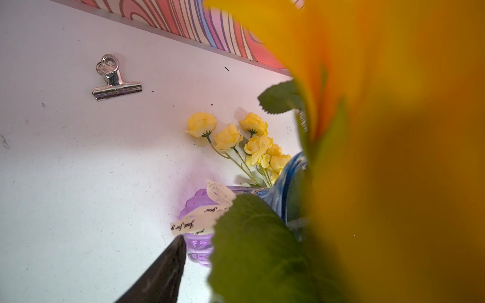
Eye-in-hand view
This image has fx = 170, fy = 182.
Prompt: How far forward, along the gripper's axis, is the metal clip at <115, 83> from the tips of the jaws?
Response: 0.216 meters

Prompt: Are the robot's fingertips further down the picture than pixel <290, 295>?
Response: no

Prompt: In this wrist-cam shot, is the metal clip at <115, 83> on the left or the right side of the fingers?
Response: left

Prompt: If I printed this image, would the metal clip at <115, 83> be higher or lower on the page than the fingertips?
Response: higher

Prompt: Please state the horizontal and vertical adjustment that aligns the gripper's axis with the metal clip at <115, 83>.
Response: left by 0.197 meters, up by 0.055 meters

